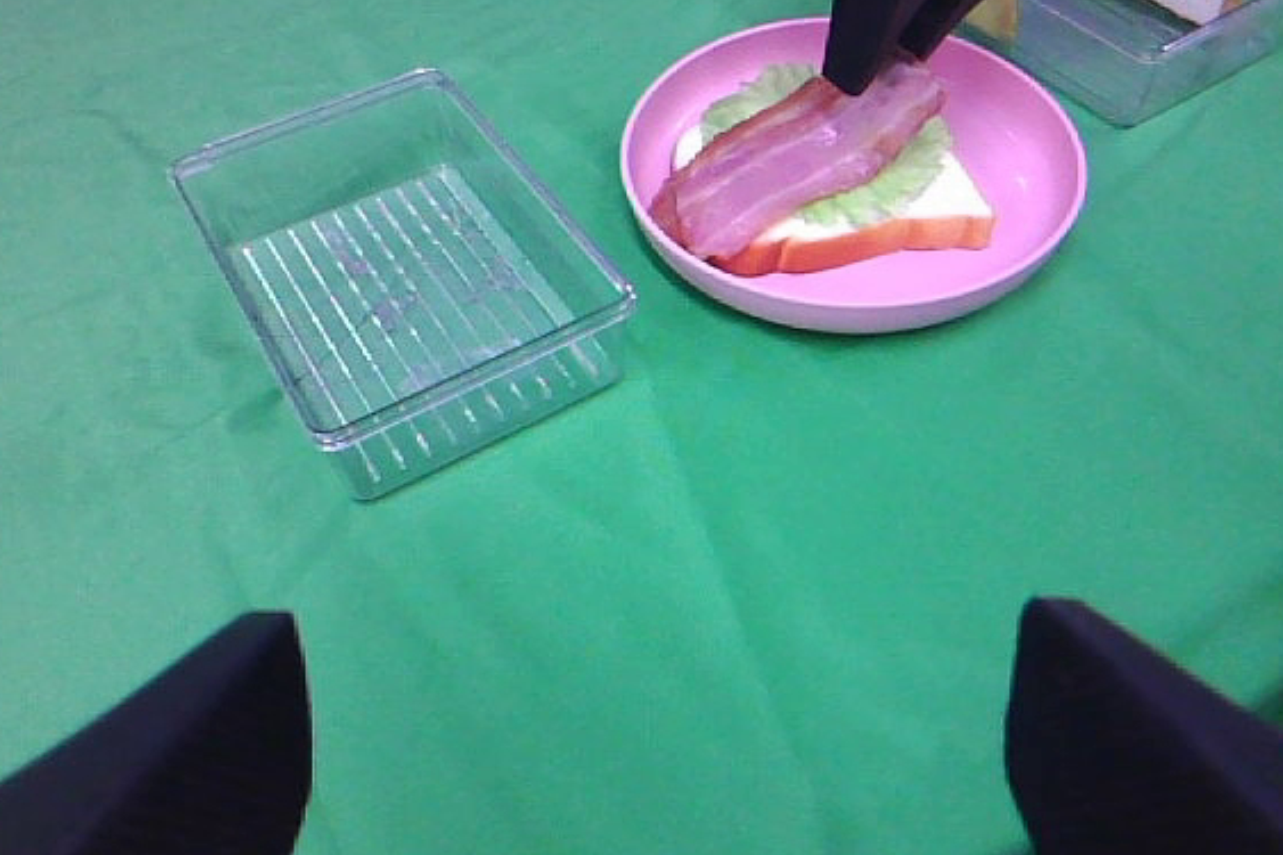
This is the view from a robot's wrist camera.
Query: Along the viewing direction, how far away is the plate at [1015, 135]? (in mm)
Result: 546 mm.
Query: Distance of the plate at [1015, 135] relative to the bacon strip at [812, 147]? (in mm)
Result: Roughly 108 mm.
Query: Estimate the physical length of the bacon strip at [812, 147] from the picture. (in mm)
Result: Estimated 141 mm.
